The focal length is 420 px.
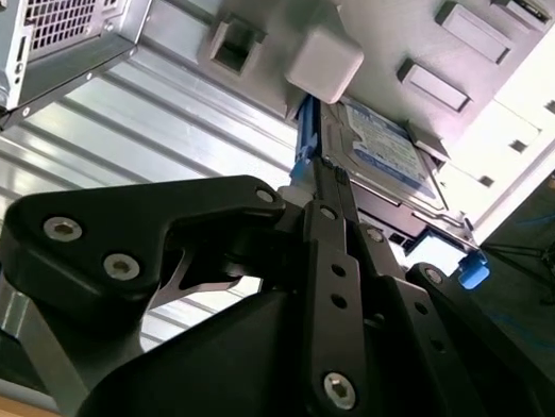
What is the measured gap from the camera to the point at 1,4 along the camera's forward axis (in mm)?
161

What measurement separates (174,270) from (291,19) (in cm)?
26.2

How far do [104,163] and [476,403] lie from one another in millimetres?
380

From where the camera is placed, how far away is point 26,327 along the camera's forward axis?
77 mm

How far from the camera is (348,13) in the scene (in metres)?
0.30

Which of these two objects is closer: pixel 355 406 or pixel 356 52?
pixel 355 406

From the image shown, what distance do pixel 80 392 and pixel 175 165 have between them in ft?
1.09

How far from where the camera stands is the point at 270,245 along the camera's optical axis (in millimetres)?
114

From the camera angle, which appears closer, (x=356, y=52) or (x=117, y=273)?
(x=117, y=273)

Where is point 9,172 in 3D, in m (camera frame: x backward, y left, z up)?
(-0.403, 0.253, 0.034)

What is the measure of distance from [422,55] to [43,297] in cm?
31.0

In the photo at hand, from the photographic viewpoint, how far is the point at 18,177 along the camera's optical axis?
15.91 inches

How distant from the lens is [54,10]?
21.7 cm

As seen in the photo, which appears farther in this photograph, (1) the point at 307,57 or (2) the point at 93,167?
(2) the point at 93,167

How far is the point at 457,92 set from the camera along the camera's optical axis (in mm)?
317

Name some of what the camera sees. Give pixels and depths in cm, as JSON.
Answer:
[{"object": "disk", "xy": [388, 150], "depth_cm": 27.0}]

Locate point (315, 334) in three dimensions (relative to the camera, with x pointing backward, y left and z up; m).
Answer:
(-0.073, -0.007, -0.022)

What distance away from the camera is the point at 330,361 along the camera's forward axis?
0.07 metres
